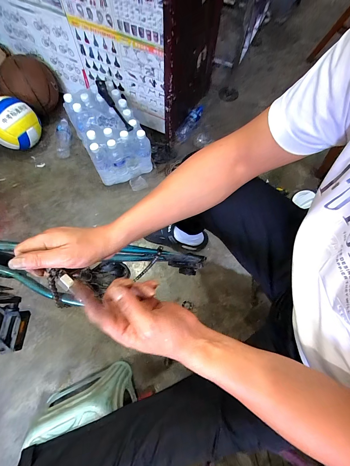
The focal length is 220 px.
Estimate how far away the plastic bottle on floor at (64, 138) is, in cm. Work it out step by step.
Edge pixels: (63, 118), (63, 158)
Actual size ~ 19.5 cm
Size in the image = 158 - 118 = 40 px
Depth = focal length * actual size / size in the image = 220 * 19.5 / 40 = 107.2 cm
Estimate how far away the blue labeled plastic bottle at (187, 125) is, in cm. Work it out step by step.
Edge pixels: (202, 105), (177, 142)
Actual size ~ 22.4 cm
Size in the image = sqrt((202 - 177)**2 + (142 - 105)**2) = 45 px
Depth = focal length * actual size / size in the image = 220 * 22.4 / 45 = 109.5 cm
